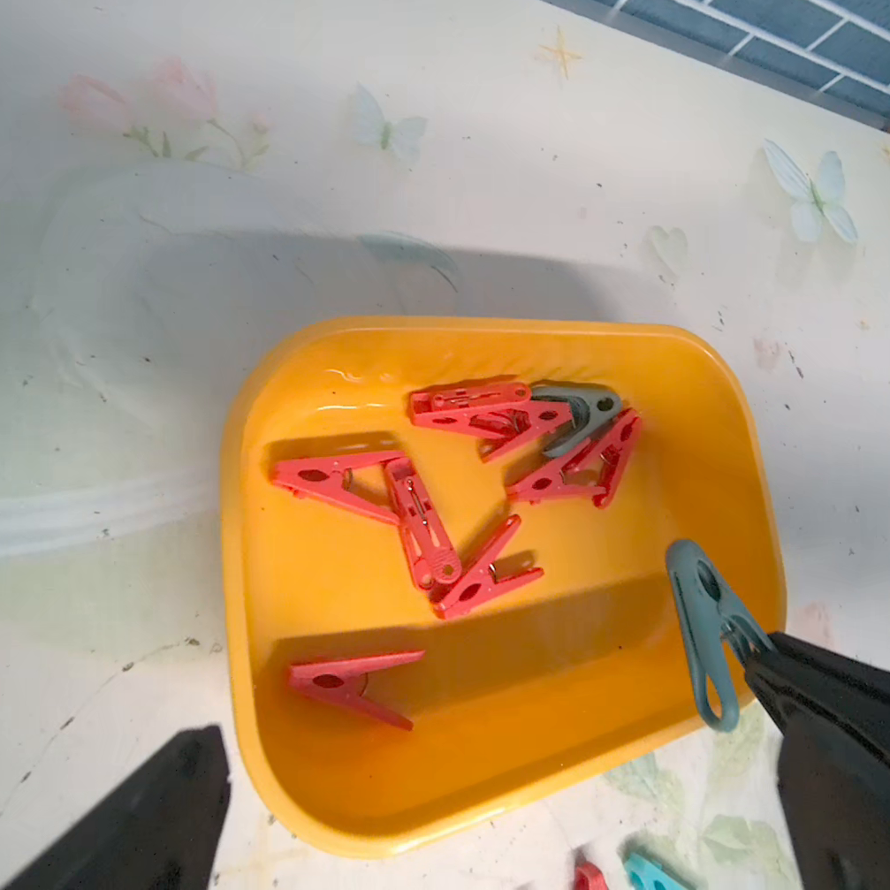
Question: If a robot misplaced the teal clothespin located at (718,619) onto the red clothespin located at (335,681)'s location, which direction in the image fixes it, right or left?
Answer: Right.

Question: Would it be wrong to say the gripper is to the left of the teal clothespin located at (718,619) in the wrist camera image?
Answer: No.

